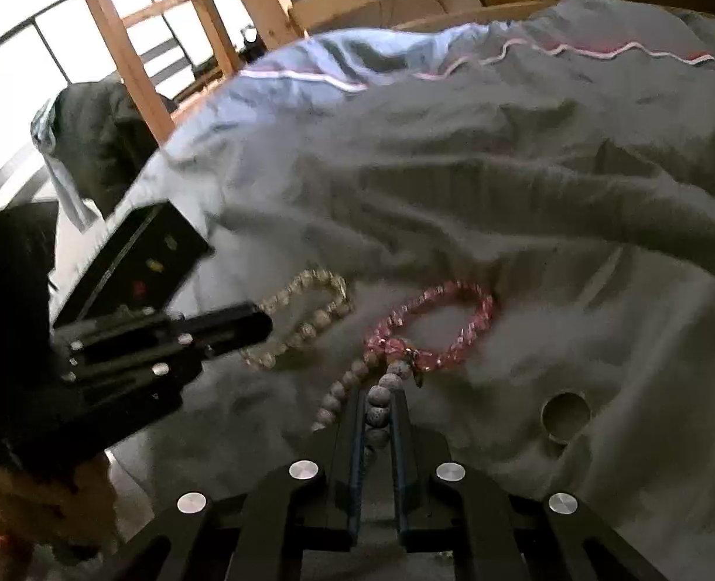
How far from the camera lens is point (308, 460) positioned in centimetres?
8.1

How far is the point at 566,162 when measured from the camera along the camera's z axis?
17.6 centimetres

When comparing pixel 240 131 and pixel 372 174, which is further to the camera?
pixel 240 131

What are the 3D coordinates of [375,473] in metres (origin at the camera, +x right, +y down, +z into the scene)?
(0.007, 0.076, 0.138)

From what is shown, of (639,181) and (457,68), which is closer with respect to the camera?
(639,181)

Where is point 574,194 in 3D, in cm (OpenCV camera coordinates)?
(10.3, -4.8, 14.8)

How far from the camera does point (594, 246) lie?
141 mm

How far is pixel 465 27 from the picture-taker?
419 millimetres

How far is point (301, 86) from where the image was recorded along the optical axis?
446 mm

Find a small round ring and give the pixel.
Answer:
(565, 415)

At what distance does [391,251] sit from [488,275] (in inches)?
2.44

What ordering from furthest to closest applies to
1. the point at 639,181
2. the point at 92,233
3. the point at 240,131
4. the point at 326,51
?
the point at 92,233, the point at 326,51, the point at 240,131, the point at 639,181

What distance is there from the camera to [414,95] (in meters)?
0.330

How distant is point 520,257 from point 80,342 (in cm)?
23.1

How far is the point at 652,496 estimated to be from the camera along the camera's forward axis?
66 millimetres

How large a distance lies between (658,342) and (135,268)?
0.366 meters

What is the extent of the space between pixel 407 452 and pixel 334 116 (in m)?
0.407

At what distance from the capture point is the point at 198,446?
0.184 meters
